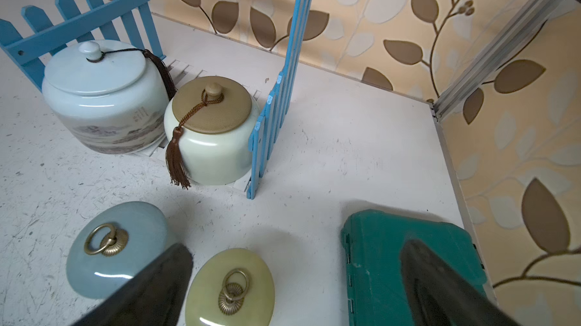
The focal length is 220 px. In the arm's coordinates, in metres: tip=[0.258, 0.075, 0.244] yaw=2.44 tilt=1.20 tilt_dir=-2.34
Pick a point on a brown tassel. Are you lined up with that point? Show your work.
Brown tassel: at (176, 169)
Going straight down, the gripper lands at: (263, 299)
Error right in the image ≈ -0.124 m
Error up in the image ≈ 0.125 m
Image right, in the arm's axes = (cos(yaw), sin(yaw)) = (cos(2.44), sin(2.44)) = (-0.764, 0.645)
Image up, in the arm's axes = (-sin(yaw), cos(yaw)) = (-0.645, -0.764)
Move = error right * image right + error up * image up = -0.124 * (-0.764, 0.645) + 0.125 * (-0.645, -0.764) = (0.014, -0.175) m
New position = tip + move = (0.258, 0.075) + (0.014, -0.175) = (0.272, -0.100) m
Length of the move = sqrt(0.014^2 + (-0.175)^2) = 0.176 m
Lined up (within 0.02 m)? 0.176 >= 0.02, so no
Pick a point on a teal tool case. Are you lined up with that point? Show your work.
Teal tool case: at (376, 232)
Going straight down, the gripper lands at: (263, 299)
Error right in the image ≈ 0.151 m
Error up in the image ≈ 0.079 m
Image right, in the arm's axes = (cos(yaw), sin(yaw)) = (cos(2.44), sin(2.44)) = (-0.764, 0.645)
Image up, in the arm's axes = (-sin(yaw), cos(yaw)) = (-0.645, -0.764)
Move = error right * image right + error up * image up = 0.151 * (-0.764, 0.645) + 0.079 * (-0.645, -0.764) = (-0.166, 0.037) m
New position = tip + move = (0.258, 0.075) + (-0.166, 0.037) = (0.092, 0.112) m
Length of the move = sqrt((-0.166)^2 + 0.037^2) = 0.170 m
Lined up (within 0.02 m)? 0.170 >= 0.02, so no
